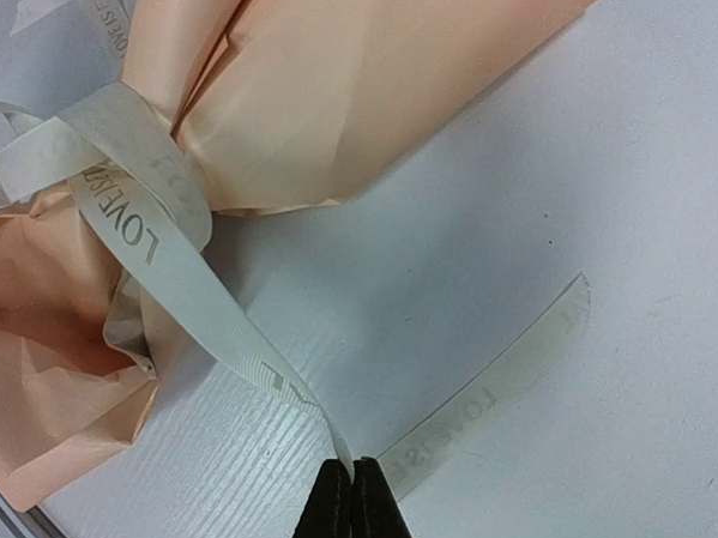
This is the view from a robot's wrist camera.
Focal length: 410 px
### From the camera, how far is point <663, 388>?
178 mm

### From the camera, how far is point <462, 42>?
131 mm

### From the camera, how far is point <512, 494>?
175 mm

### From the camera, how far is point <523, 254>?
189 mm

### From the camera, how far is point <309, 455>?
180 mm

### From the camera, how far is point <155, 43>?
108 mm

